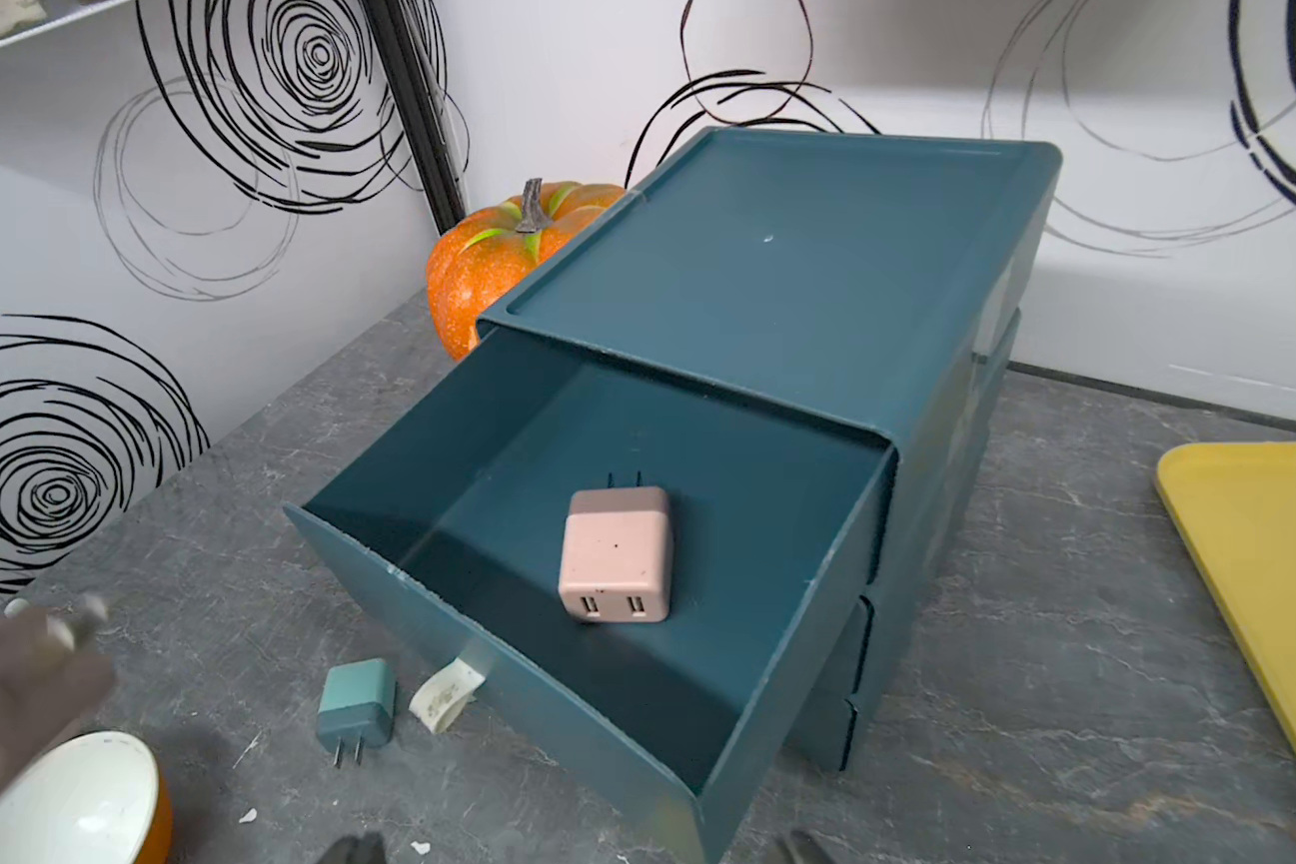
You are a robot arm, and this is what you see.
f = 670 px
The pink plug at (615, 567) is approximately 4.2 centimetres in width.
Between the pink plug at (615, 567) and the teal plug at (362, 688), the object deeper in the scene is the teal plug.
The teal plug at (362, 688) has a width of 4.6 centimetres.
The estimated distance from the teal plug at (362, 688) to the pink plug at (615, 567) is 24.7 centimetres.
